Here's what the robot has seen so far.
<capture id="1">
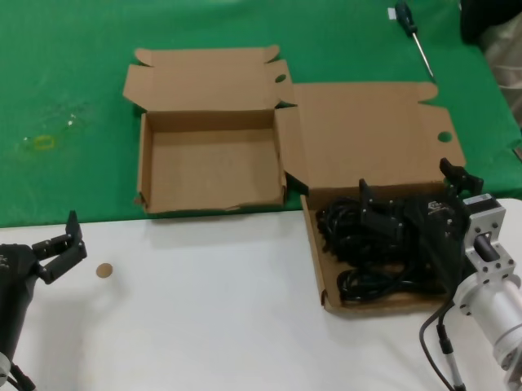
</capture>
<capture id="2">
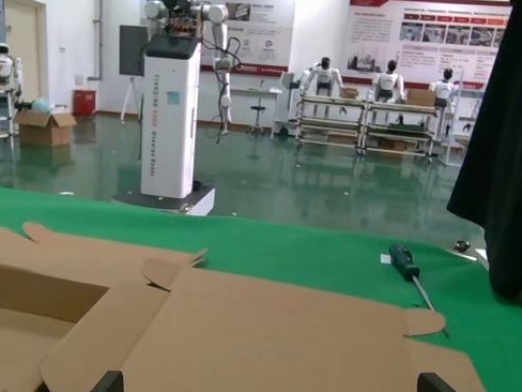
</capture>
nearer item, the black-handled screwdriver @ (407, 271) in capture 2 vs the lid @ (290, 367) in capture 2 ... The lid.
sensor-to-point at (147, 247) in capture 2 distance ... 67 cm.
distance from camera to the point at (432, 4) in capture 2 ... 604 cm.
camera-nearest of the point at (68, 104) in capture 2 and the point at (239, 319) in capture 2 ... The point at (239, 319) in capture 2.
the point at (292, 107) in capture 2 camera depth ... 634 cm.
